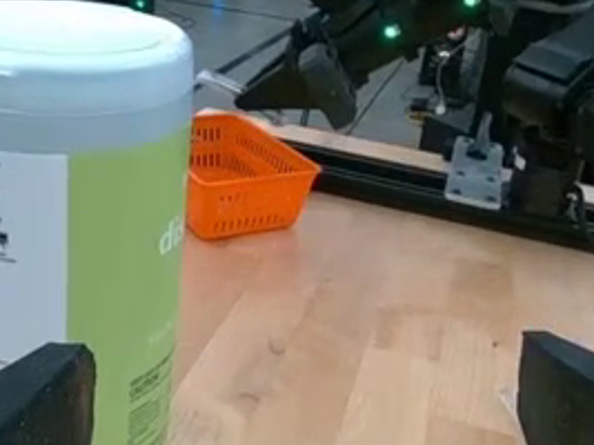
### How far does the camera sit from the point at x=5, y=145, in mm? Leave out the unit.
223

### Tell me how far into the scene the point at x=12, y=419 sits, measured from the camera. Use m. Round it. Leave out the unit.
0.07

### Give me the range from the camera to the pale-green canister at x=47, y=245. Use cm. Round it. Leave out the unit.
24

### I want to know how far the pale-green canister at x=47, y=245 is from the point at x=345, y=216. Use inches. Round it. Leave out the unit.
17

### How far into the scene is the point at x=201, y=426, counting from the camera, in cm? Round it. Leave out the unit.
39

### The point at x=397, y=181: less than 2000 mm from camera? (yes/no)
Yes.

